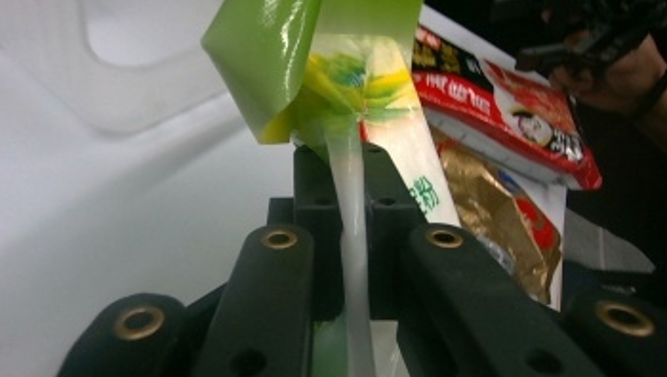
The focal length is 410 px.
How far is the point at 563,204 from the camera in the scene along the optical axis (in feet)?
1.162

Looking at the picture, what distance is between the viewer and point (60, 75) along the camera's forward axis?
7.81 inches

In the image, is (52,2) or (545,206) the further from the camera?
(545,206)

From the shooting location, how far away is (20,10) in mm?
187

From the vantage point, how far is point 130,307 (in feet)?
0.199

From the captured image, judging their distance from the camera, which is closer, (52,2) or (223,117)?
(52,2)

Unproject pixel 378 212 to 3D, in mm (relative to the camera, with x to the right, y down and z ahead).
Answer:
(9, 5, 84)

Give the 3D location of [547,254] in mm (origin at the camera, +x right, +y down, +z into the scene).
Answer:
(120, 37, 239)

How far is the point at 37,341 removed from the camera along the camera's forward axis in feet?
0.470

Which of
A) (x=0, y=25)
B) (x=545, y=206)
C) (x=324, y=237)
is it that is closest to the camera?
(x=324, y=237)

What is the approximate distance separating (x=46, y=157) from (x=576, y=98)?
46.2cm

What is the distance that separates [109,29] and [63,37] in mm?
106

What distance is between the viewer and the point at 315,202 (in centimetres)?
8.7

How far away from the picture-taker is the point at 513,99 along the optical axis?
0.358 m

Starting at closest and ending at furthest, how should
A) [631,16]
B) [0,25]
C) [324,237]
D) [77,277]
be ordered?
[324,237] → [77,277] → [0,25] → [631,16]

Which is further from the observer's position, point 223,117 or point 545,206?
point 545,206

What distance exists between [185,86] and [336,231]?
177 millimetres

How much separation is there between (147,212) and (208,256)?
1.47 inches

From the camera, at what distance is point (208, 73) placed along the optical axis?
23.7cm

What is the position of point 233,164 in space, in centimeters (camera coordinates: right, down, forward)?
(-5.9, -1.4, 24.0)

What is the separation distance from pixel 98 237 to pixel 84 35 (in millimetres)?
88

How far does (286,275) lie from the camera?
0.219 ft

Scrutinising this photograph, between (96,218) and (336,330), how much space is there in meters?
0.148
